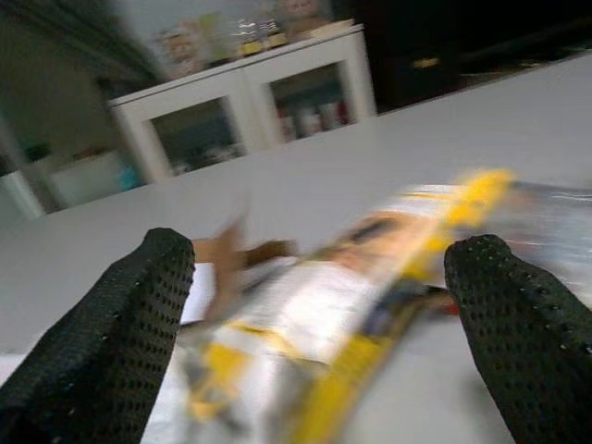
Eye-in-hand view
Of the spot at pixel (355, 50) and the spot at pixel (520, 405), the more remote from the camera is the spot at pixel (355, 50).
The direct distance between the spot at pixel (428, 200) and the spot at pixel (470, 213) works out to 2.9 cm.
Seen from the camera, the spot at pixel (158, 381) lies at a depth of 7.8 cm.
